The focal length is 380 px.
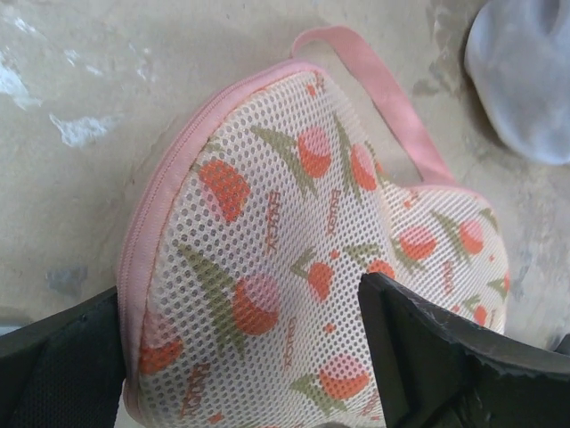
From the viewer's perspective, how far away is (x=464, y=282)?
254 millimetres

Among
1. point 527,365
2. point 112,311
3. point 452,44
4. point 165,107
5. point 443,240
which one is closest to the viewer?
point 527,365

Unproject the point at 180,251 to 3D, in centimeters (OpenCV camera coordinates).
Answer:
(-3.3, 1.2, 12.1)

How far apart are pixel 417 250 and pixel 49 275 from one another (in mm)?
195

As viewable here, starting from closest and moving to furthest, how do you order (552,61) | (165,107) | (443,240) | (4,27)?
(4,27), (165,107), (443,240), (552,61)

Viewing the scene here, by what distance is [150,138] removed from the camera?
0.618 feet

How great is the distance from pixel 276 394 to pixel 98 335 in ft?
0.270

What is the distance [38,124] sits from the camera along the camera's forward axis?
6.38 inches

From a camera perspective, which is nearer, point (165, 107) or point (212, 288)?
point (212, 288)

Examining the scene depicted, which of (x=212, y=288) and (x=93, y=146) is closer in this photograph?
(x=212, y=288)

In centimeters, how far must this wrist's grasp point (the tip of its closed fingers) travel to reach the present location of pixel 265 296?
0.6

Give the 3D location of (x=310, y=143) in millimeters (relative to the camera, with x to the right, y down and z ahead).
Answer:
(11, -31, 167)

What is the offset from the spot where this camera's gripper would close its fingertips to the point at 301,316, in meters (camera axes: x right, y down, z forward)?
(0.017, 0.018, 0.018)

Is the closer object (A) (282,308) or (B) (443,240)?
(A) (282,308)

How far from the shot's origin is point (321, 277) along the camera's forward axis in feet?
0.573

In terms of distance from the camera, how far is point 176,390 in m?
0.127

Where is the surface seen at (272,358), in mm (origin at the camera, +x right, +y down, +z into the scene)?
(-5, 59, 154)

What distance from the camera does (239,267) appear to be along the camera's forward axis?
0.453 feet

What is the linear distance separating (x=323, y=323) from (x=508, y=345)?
0.101 meters

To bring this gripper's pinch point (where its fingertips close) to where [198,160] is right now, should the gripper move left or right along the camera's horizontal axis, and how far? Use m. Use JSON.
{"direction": "left", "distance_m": 0.018}

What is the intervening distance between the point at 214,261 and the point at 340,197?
7.7 centimetres

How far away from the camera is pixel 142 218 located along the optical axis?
0.391 feet

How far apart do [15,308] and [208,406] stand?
0.316ft

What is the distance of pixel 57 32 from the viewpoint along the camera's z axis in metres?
0.164

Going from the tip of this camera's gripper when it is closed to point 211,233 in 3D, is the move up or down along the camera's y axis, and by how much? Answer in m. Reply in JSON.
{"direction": "up", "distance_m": 0.020}

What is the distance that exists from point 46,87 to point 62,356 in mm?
125

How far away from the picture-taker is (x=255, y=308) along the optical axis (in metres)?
0.144
